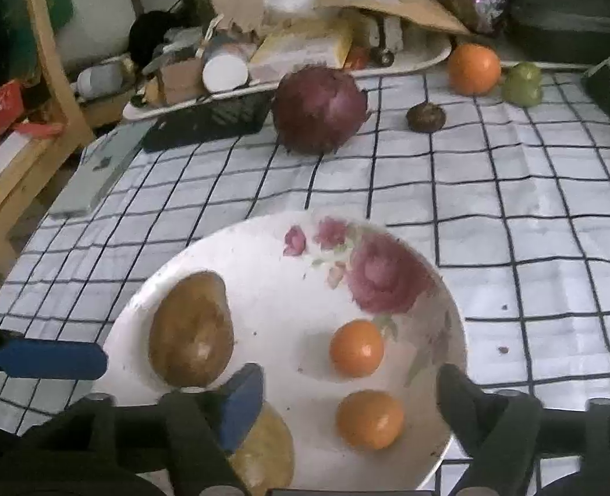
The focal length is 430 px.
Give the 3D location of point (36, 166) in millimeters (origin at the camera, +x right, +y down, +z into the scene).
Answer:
(-551, -169, 762)

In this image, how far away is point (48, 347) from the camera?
0.577ft

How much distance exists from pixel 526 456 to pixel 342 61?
0.476 m

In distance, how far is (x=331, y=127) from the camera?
1.096ft

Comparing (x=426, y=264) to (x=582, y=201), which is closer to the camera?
(x=426, y=264)

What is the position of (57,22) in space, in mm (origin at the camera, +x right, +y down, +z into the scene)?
(-583, -520, 793)

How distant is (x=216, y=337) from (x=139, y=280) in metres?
0.133

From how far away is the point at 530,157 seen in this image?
299 mm

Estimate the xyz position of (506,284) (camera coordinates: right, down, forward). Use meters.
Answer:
(0.115, 0.020, 0.232)

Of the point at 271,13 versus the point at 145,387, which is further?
the point at 271,13

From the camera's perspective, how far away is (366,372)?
0.203 meters

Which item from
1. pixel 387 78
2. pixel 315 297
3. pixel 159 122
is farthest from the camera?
pixel 159 122

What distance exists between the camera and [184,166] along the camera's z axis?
42.1 cm

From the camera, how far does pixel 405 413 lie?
0.624 ft

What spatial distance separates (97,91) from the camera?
0.905 meters

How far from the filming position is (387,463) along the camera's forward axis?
0.566ft

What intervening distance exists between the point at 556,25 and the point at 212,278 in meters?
0.387

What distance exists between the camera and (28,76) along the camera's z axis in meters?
0.767

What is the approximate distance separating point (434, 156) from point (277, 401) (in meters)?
0.221

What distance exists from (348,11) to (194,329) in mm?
458

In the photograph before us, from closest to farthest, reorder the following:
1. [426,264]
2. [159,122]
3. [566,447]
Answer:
[566,447] < [426,264] < [159,122]

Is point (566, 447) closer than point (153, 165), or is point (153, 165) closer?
point (566, 447)

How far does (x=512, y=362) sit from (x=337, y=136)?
0.725ft
